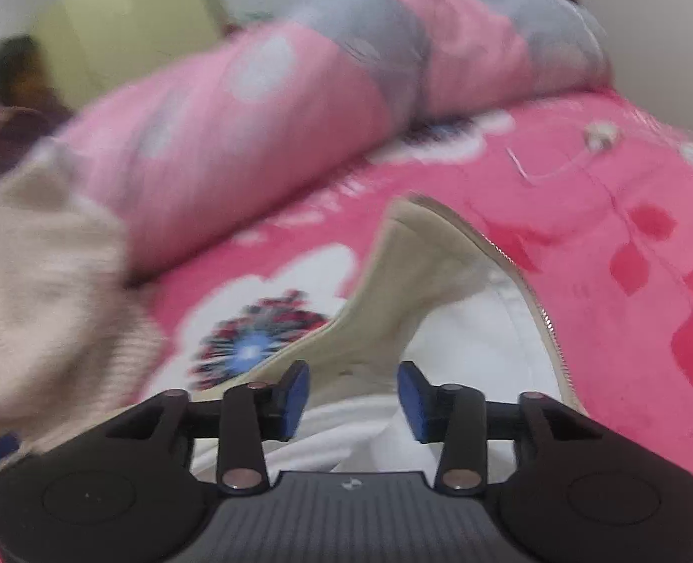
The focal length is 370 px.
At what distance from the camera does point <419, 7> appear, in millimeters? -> Approximately 426 mm.
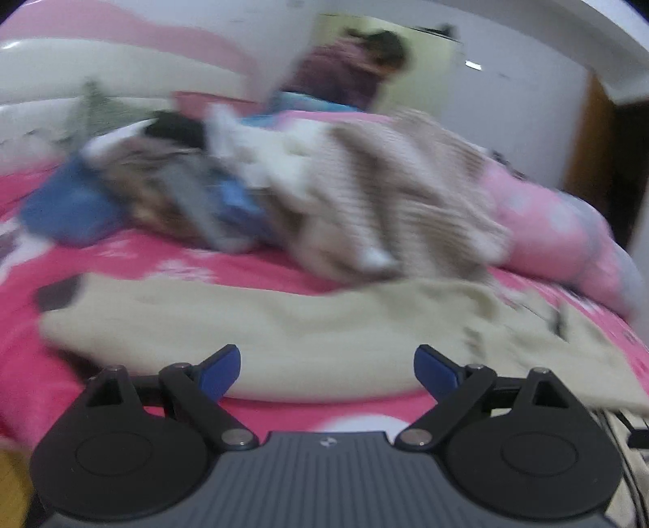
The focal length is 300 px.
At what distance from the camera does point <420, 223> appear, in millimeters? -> Approximately 362 mm.
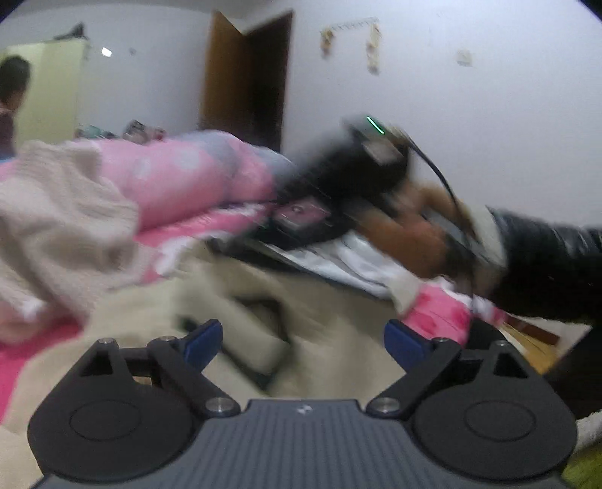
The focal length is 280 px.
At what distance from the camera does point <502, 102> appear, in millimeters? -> Approximately 1002 mm.
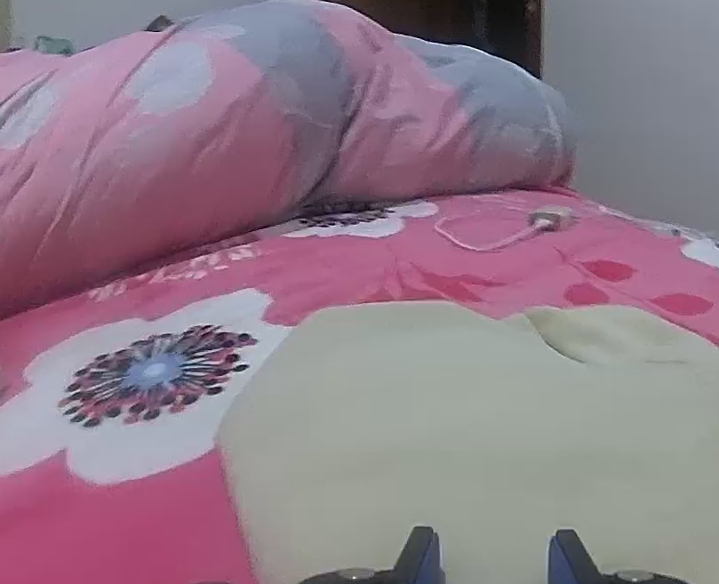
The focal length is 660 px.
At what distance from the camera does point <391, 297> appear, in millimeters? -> Approximately 522 mm.
